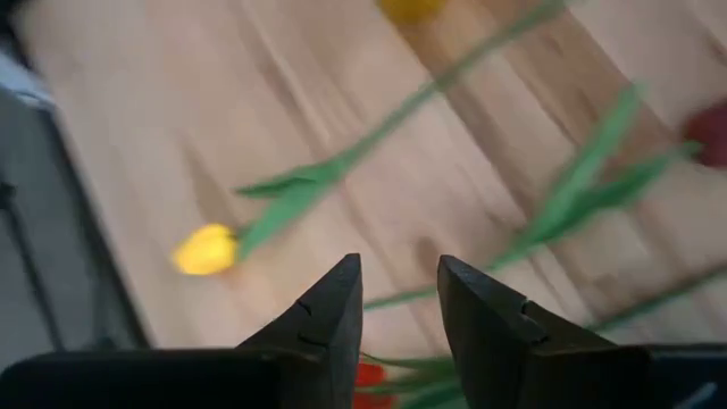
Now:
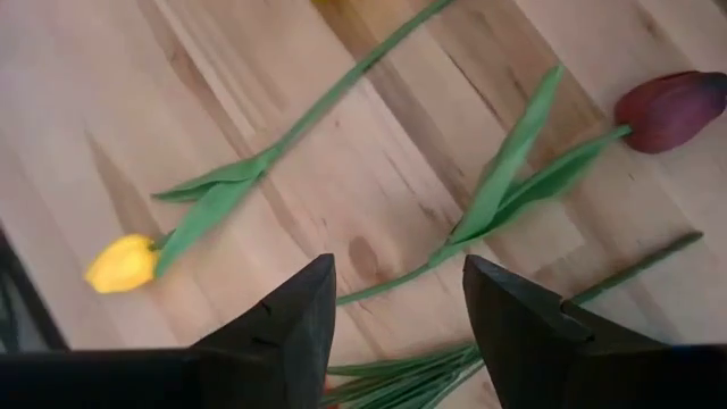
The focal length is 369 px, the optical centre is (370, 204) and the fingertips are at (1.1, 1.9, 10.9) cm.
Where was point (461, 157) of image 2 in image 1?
[529, 169]
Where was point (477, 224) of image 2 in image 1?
[542, 231]
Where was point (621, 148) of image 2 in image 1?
[690, 163]
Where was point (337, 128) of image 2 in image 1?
[412, 138]
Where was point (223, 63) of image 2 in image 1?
[308, 75]
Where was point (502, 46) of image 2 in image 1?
[574, 69]
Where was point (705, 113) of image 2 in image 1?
out of view
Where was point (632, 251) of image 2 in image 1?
[696, 263]
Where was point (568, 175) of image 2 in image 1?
[632, 188]
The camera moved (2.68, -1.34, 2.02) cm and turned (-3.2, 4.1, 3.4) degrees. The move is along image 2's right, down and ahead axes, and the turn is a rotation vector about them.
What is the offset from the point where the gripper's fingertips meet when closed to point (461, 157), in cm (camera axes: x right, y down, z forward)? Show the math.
Match in image 1: (529, 169)
Lens distortion: small
With the camera's turn undone = (529, 169) rotated by (3.2, -4.1, -3.4) degrees = (497, 141)
Disparity in x = 497 - 461 = 36 px
Pixels from centre = 497 - 370 = 127 px
Depth = (focal length * move right - pixels from centre * move ahead) / disparity = (369 * 2.68 - 127 * 2.02) / 36 = (988.92 - 256.54) / 36 = 732.38 / 36 = 20.3 cm
Right of the camera = (x - centre x) * depth / focal length = (461 - 370) * 20.3 / 369 = 5.0 cm
Down from the camera = (y - centre y) * depth / focal length = (157 - 204) * 20.3 / 369 = -2.6 cm
Offset = (right, down, depth) - fingertips = (5.0, -2.6, 20.3) - (1.1, 1.9, 10.9) = (3.9, -4.5, 9.4) cm
Between the fingers? no
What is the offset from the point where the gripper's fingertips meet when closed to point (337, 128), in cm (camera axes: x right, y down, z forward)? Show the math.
Match in image 1: (412, 138)
Lens distortion: small
With the camera's turn undone = (412, 138) rotated by (3.2, -4.1, -3.4) degrees = (381, 115)
Disparity in x = 381 - 337 = 44 px
Pixels from centre = 381 - 370 = 11 px
Depth = (focal length * move right - pixels from centre * move ahead) / disparity = (369 * 2.68 - 11 * 2.02) / 44 = (988.92 - 22.22) / 44 = 966.7 / 44 = 22.0 cm
Right of the camera = (x - centre x) * depth / focal length = (337 - 370) * 22.0 / 369 = -2.0 cm
Down from the camera = (y - centre y) * depth / focal length = (128 - 204) * 22.0 / 369 = -4.5 cm
Offset = (right, down, depth) - fingertips = (-2.0, -4.5, 22.0) - (1.1, 1.9, 10.9) = (-3.1, -6.4, 11.1) cm
Between the fingers? no
